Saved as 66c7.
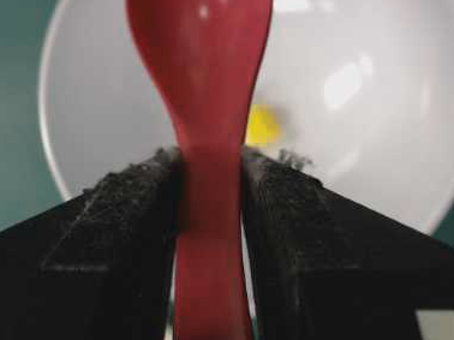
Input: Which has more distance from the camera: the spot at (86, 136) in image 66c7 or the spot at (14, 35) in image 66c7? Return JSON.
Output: {"answer": "spot at (14, 35) in image 66c7"}
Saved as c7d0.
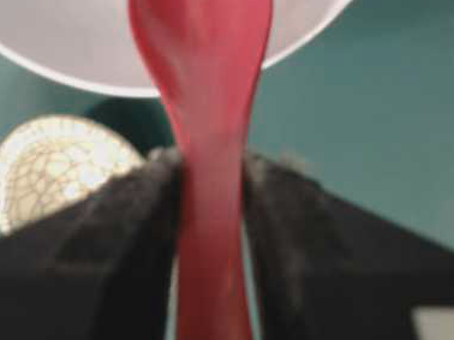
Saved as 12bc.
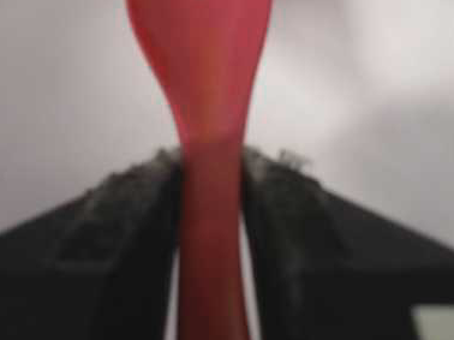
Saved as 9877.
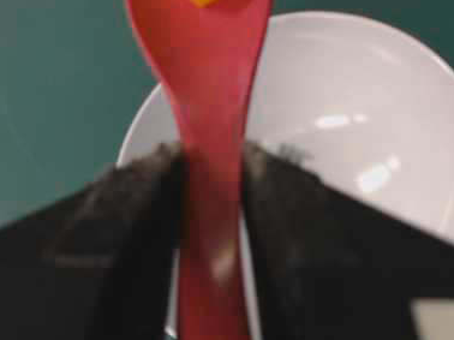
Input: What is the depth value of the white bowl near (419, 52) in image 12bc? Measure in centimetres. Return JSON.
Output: {"answer_cm": 19.3}
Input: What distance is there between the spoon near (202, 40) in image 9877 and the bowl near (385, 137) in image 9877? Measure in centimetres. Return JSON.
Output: {"answer_cm": 18.2}
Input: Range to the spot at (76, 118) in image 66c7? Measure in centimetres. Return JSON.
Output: {"answer_cm": 28.4}
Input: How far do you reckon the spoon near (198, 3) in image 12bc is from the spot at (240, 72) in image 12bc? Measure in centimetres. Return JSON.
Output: {"answer_cm": 2.0}
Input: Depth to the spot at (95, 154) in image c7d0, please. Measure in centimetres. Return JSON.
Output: {"answer_cm": 29.1}
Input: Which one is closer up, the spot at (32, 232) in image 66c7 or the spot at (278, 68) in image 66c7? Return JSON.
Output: {"answer": "spot at (32, 232) in image 66c7"}
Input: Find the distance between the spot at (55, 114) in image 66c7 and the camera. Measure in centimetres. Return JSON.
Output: {"answer_cm": 27.7}
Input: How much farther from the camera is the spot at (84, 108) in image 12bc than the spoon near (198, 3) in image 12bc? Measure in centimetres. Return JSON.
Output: {"answer_cm": 3.8}
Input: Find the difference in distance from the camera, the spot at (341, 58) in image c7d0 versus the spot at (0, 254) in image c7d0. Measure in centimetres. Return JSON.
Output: {"answer_cm": 17.5}
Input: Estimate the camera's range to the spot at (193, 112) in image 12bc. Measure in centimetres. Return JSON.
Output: {"answer_cm": 16.9}
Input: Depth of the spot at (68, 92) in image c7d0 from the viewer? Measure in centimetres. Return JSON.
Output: {"answer_cm": 29.2}
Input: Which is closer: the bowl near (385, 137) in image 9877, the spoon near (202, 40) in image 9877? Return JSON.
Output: {"answer": "spoon"}
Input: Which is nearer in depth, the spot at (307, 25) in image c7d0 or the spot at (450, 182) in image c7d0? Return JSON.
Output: {"answer": "spot at (307, 25) in image c7d0"}
